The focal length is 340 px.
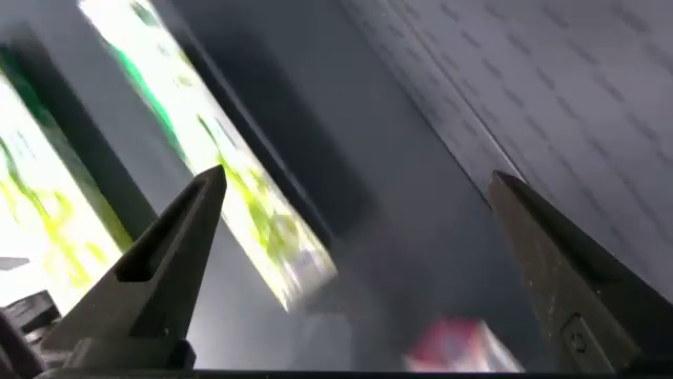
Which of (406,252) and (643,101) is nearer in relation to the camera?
(643,101)

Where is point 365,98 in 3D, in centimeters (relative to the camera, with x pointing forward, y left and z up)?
(29.1, -2.7, 7.7)

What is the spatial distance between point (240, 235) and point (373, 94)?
0.167m

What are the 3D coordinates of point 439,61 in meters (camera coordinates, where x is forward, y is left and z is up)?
(0.256, -0.079, 0.096)

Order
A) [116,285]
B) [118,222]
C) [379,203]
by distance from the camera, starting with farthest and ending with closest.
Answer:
[379,203], [118,222], [116,285]

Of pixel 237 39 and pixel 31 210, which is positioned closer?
pixel 31 210

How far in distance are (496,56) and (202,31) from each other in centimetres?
23.2

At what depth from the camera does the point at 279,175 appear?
26.5 centimetres

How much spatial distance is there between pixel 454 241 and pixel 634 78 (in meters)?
0.154

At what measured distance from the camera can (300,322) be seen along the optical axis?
243mm

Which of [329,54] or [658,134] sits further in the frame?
[329,54]

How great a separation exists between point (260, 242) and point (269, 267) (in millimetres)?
15

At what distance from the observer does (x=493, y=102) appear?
239mm

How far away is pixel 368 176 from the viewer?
27.6 cm

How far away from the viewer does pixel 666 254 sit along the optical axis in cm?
19.2

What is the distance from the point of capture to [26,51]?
0.253 m

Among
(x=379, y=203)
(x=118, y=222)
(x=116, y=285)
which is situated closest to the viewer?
(x=116, y=285)

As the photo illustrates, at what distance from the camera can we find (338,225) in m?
0.264

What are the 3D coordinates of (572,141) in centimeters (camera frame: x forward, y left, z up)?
(21.0, -14.7, 2.9)

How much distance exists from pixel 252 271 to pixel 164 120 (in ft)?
0.376

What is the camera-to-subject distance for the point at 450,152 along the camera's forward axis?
293 millimetres

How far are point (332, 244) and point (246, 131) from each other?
11.1 cm

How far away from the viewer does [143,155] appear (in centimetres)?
24.7
